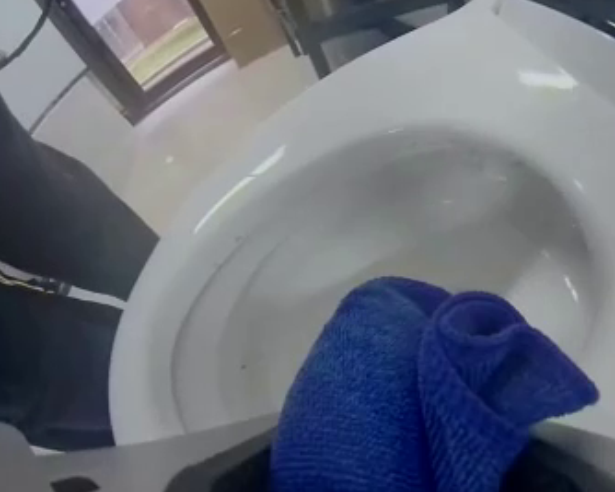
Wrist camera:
Input: Which one is closer to the lens, the point at (231, 174) or the point at (566, 120), in this image? Tell me briefly.
Output: The point at (566, 120), it seems.
Input: Which one is closer to the lens, the point at (348, 124) or the point at (453, 126), in this image? Tell me briefly.
Output: The point at (453, 126), it seems.
Input: Which one is closer to the lens, the point at (201, 196) or the point at (146, 354), in this image? Tell me briefly.
Output: The point at (146, 354), it seems.
Input: What's the camera depth reading for the point at (236, 222)? Use mm. Tell me briefly.
Output: About 221 mm.
Input: Roughly how far is the point at (566, 120) from the point at (453, 126) in the actual scene? Use mm. Answer in a sentence.
Output: They're about 77 mm apart.
Input: Find the real distance, not the image one, between the point at (146, 354) and the point at (201, 196). Use mm. Answer in a sentence.
Output: That's roughly 129 mm.
Input: Please compute the straight-line distance between the point at (236, 222) and the point at (231, 174). Use mm. Tell me briefly.
Output: approx 39 mm
